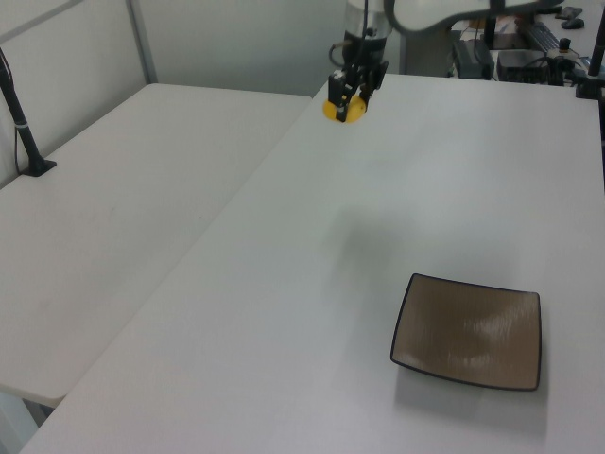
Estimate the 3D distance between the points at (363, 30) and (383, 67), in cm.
13.9
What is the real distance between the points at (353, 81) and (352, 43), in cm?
7.4
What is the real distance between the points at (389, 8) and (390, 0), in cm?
1.1
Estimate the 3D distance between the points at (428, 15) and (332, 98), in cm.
27.8
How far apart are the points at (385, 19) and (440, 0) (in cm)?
15.3
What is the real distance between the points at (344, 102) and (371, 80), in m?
0.067
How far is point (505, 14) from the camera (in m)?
0.829
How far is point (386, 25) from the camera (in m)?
0.976
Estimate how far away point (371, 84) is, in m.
1.101
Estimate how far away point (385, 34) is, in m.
0.990
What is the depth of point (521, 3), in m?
0.813
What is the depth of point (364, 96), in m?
1.134
